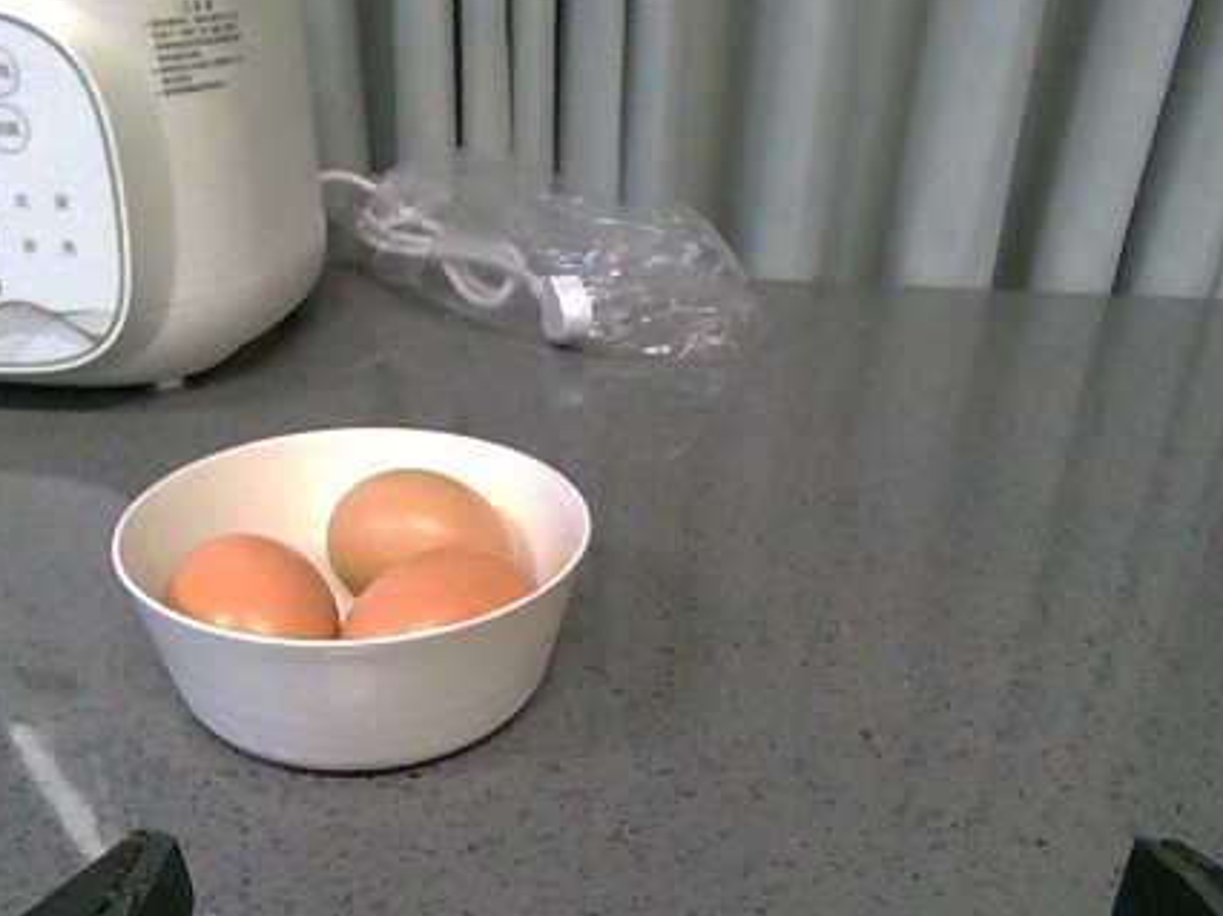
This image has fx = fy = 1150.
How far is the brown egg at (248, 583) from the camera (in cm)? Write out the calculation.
Physical size ≈ 3.9 cm
Edges: (174, 573), (330, 595)
Apparent size = sqrt((330 - 174)^2 + (595 - 573)^2) = 158 px
Distance = focal length * physical size / apparent size = 1150 * 3.9 / 158 = 28.4 cm
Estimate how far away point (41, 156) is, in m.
0.41
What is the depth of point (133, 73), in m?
0.41
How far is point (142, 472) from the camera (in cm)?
42.7
